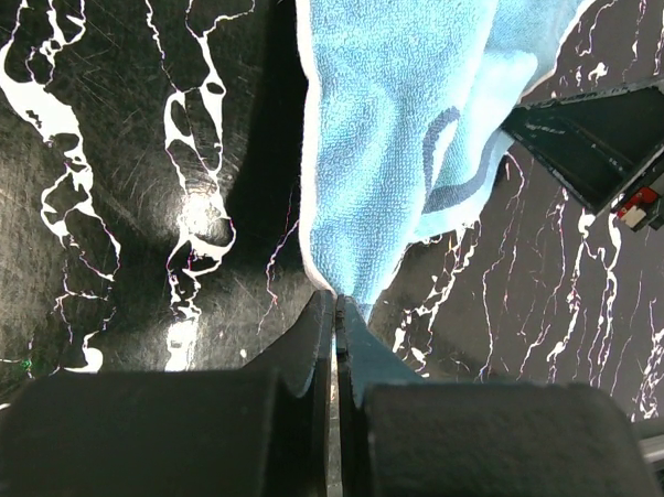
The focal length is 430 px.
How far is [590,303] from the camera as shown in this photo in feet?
1.129

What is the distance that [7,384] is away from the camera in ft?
0.538

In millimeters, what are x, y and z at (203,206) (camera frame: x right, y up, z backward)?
(-56, 18, -189)

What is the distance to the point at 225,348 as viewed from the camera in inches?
8.00

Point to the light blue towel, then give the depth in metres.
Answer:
[406,93], 0.174 metres

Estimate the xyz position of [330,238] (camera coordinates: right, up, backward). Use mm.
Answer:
(-1, 4, -155)

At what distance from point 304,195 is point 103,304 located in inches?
3.76

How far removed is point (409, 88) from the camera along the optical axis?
0.174 metres

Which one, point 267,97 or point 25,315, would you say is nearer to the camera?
point 25,315

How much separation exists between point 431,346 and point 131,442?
0.252m

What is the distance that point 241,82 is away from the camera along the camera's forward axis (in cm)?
18.9

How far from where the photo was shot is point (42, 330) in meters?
0.167

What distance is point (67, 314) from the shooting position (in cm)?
17.0

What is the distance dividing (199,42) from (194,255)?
8.9cm

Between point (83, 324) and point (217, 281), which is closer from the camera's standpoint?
point (83, 324)

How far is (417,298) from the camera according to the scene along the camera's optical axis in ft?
0.836

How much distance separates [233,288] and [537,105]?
19.1cm

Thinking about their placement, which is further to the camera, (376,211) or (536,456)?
(376,211)
